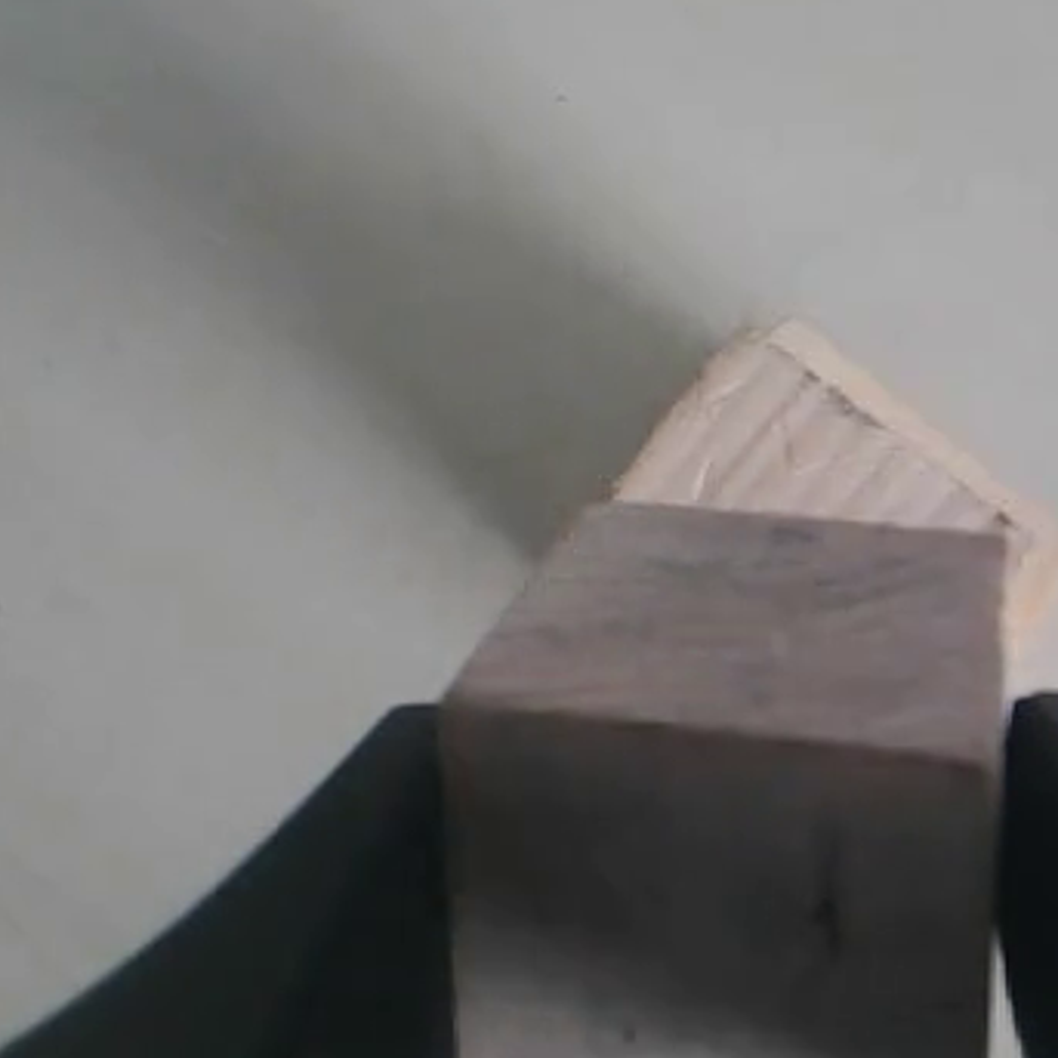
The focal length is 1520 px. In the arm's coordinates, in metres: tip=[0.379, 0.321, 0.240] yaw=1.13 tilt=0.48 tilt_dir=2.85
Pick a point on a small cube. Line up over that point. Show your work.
Small cube: at (729, 880)
Going straight down, the gripper lands at: (737, 818)
Error right in the picture ≈ 0.000 m
Error up in the picture ≈ -0.001 m
Picture right, in the arm's axes = (cos(yaw), sin(yaw)) = (cos(1.13), sin(1.13)) = (0.427, 0.904)
Picture up, in the arm's axes = (-sin(yaw), cos(yaw)) = (-0.904, 0.427)
Move = error right * picture right + error up * picture up = 0.000 * (0.427, 0.904) + (-0.001) * (-0.904, 0.427) = (0.001, 0.000) m
New position = tip + move = (0.379, 0.321) + (0.001, 0.000) = (0.380, 0.321) m
Length of the move = sqrt(0.001^2 + 0.000^2) = 0.001 m
Lined up to begin with (within 0.02 m)? 0.001 < 0.02, so yes
